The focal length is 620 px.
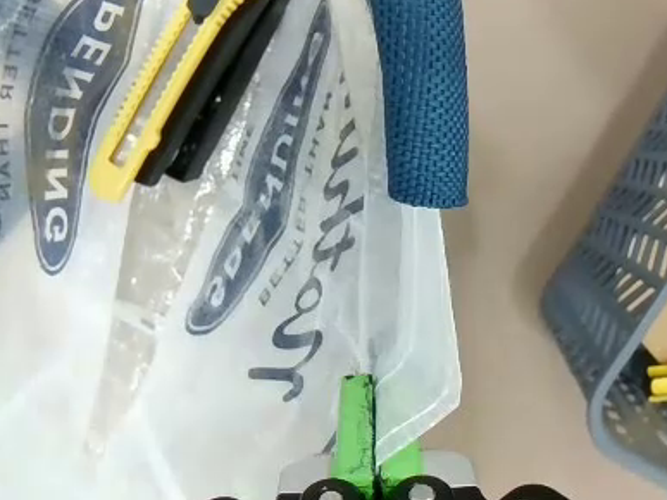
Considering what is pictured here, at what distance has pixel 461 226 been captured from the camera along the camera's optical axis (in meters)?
0.296

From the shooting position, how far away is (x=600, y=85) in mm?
278

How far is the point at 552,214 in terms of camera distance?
0.295m

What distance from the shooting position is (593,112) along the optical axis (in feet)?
0.922

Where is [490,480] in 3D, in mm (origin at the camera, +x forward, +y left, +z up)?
(321, -86, -128)

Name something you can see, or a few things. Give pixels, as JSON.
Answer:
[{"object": "navy strap handle", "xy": [414, 73]}]

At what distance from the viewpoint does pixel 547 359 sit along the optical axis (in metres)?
0.311

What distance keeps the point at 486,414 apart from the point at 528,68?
0.181m

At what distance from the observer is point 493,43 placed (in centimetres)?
27.7

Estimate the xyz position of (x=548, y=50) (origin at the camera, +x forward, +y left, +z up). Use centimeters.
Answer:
(27.6, -10.3, 9.6)

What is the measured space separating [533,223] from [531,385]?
0.088 metres

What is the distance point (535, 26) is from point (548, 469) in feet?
0.781

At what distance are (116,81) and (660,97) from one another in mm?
268

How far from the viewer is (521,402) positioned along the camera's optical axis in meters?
0.317

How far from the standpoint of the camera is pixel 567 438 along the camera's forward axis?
0.319 meters
